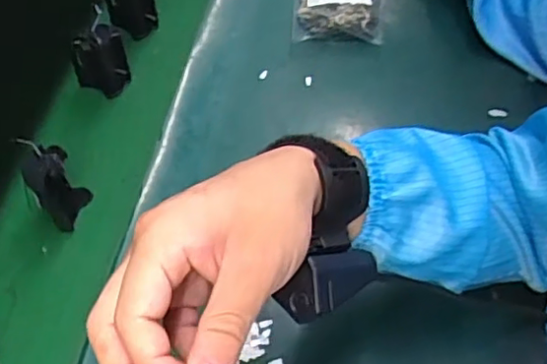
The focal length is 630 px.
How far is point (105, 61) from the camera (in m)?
0.637
